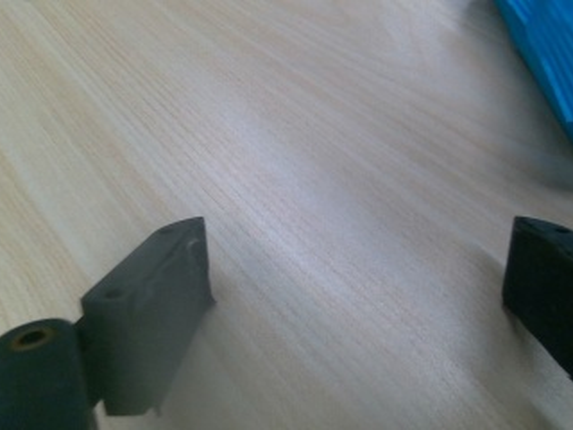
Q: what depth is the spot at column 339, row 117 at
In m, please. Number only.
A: 0.131
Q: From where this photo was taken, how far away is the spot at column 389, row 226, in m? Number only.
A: 0.110
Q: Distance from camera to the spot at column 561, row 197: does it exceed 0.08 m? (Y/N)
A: Y
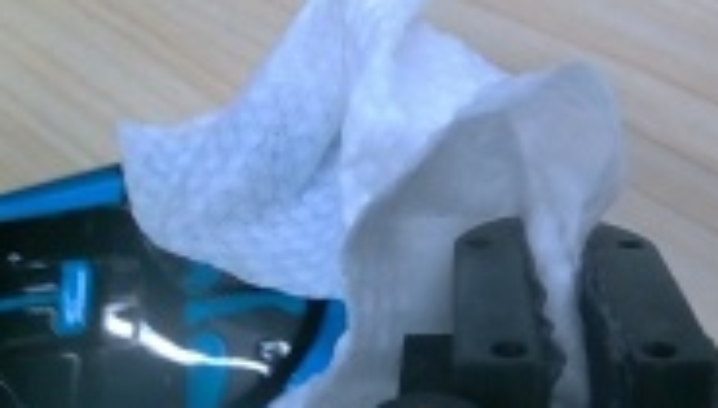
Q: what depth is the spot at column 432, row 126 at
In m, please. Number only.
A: 0.098
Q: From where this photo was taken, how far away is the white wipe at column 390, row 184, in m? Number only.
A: 0.093
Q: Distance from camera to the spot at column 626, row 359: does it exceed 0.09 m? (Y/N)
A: N
